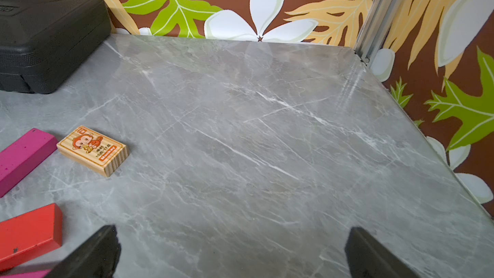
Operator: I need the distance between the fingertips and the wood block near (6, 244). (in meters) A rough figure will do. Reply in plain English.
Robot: About 0.18 m.
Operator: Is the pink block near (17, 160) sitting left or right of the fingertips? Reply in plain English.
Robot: Confirmed: left.
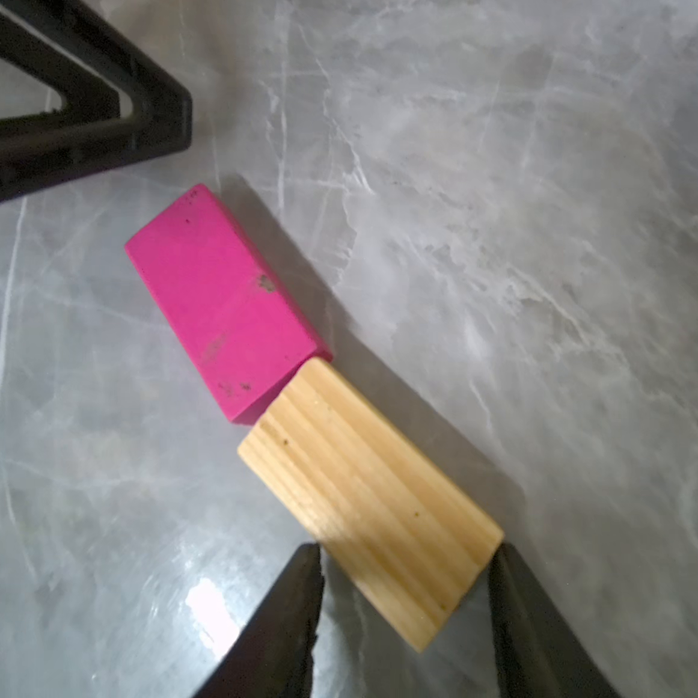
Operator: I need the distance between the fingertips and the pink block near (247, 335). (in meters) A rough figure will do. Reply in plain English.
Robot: About 0.07 m.
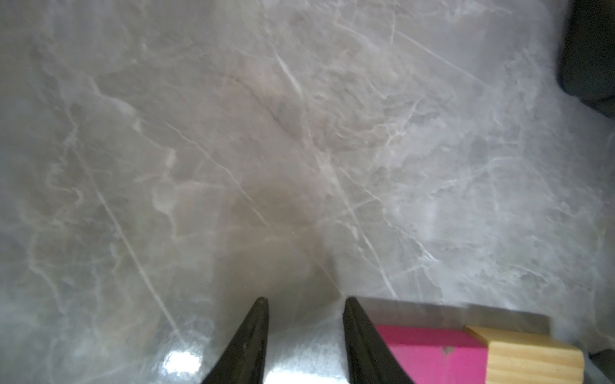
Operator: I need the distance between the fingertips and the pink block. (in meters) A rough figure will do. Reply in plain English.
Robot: About 0.06 m.
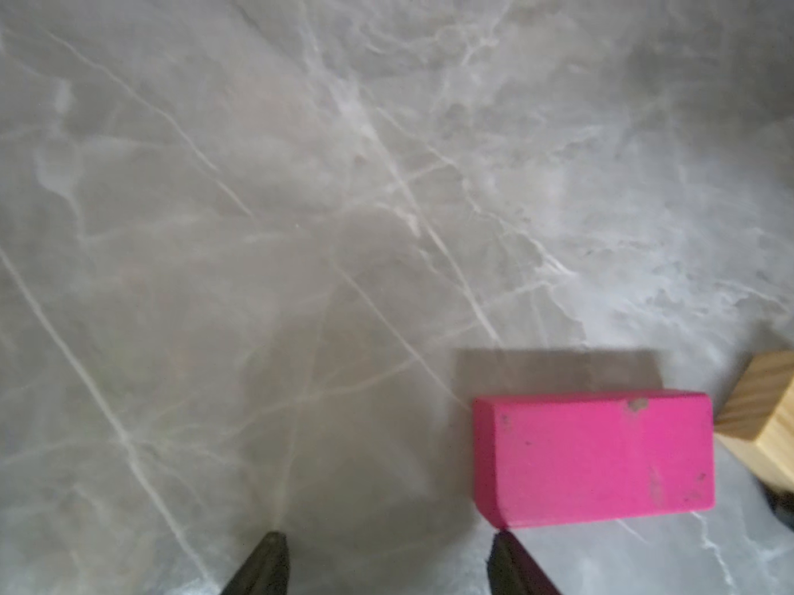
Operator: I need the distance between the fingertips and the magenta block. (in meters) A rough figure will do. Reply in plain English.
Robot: About 0.05 m.
